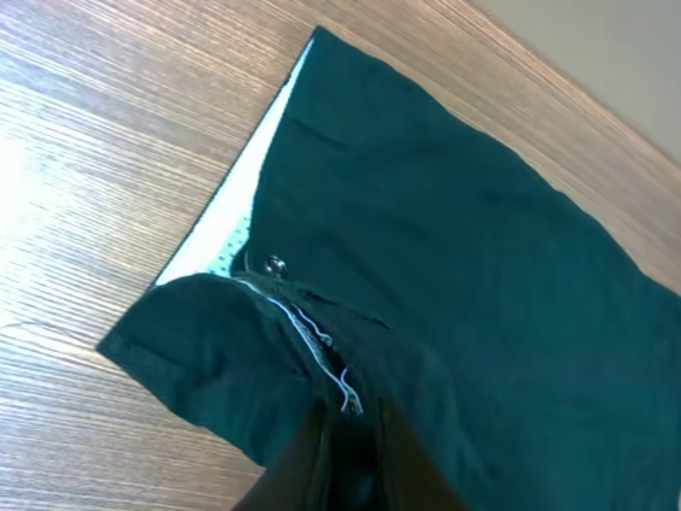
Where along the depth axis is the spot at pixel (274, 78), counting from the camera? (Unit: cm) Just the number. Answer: 32.4
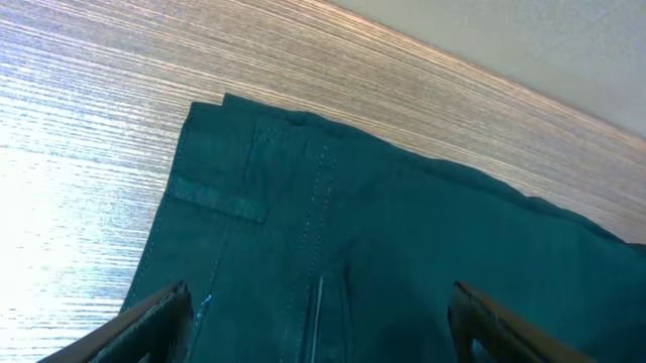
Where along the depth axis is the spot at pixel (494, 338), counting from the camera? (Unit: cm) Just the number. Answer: 7.2
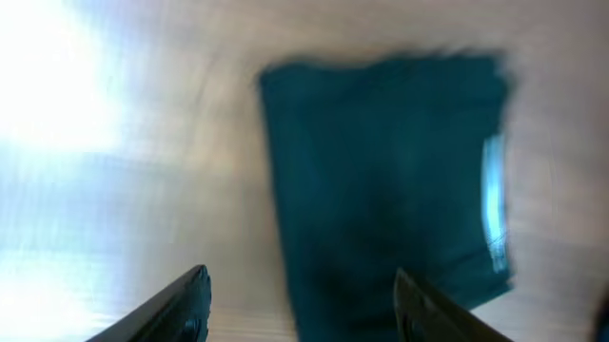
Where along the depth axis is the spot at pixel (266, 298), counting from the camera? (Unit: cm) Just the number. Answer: 29.8
